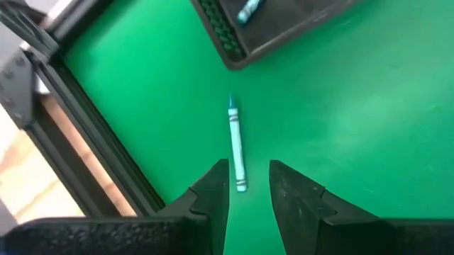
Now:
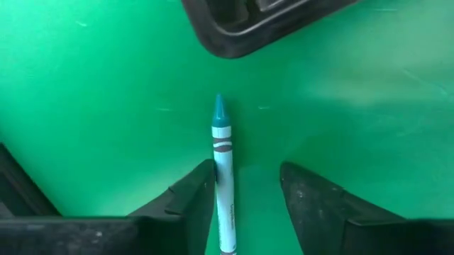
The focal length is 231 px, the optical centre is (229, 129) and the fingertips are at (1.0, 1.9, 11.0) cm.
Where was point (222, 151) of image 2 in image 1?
[233, 121]
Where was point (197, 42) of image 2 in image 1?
[219, 61]
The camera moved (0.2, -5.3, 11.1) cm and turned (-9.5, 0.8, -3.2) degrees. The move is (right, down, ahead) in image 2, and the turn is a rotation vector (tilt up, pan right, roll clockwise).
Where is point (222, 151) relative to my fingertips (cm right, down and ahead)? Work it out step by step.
In image 1: (233, 121)
Lens distortion: small
Corrected for the turn = (233, 121) rotated by (9.5, -0.8, 3.2) degrees = (231, 82)
Parallax in y = 82 − 151 = -69 px
Pixels from centre = 82 − 129 = -47 px
Depth = (focal length × move down − pixels from centre × move ahead) / parallax = (231 × (-5.3) − (-47) × 11.1) / (-69) = (-1224.3 − (-521.7)) / (-69) = -702.6 / (-69) = 10.2 cm
Right of the camera = (x − centre x) × depth / focal length = (222 − 229) × 10.2 / 231 = -0.3 cm
Down from the camera = (y − centre y) × depth / focal length = (151 − 129) × 10.2 / 231 = 1.0 cm
Offset = (right, down, depth) − fingertips = (-0.3, 1.0, 10.2) − (1.0, 1.9, 11.0) = (-1.3, -0.9, -0.8) cm
Would closing now pinch that exact spot? maybe
